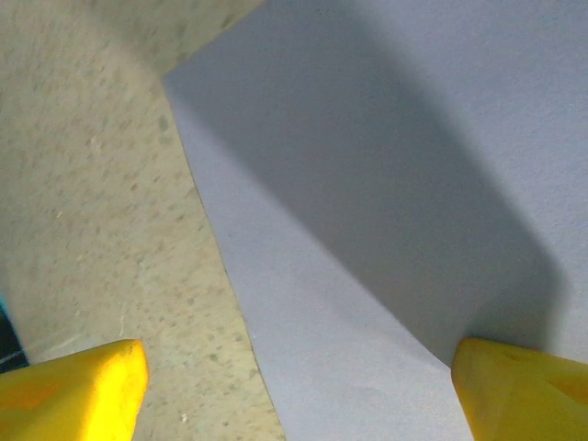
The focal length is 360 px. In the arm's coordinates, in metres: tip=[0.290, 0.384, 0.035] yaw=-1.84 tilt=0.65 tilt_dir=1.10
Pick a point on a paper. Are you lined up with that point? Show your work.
Paper: at (387, 153)
Where the gripper would land, going straight down: (346, 315)
Gap right in the picture ~ 0.011 m
Gap up in the picture ~ 0.051 m
Picture right, in the arm's axes = (cos(yaw), sin(yaw)) = (cos(-1.84), sin(-1.84)) = (-0.266, -0.964)
Picture up, in the arm's axes = (-sin(yaw), cos(yaw)) = (0.964, -0.266)
Move = gap right * picture right + gap up * picture up = 0.011 * (-0.266, -0.964) + 0.051 * (0.964, -0.266) = (0.046, -0.024) m
Target = tip + move = (0.290, 0.384) + (0.046, -0.024) = (0.336, 0.360) m
Distance to move = sqrt(0.046**2 + (-0.024)**2) = 0.052 m
Lined up (within 0.02 m)? 0.052 >= 0.02, so no
